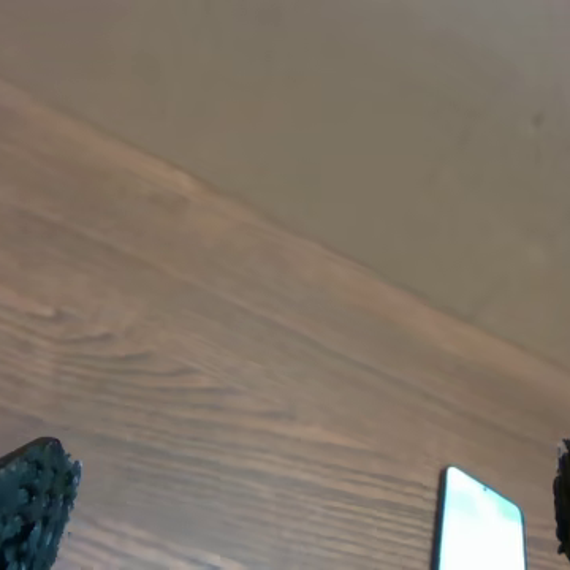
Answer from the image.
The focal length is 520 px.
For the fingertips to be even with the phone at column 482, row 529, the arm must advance 20.1cm.
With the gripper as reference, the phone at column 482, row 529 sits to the right.
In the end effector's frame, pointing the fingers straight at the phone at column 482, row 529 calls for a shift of 12.2cm right and 26.9cm down.
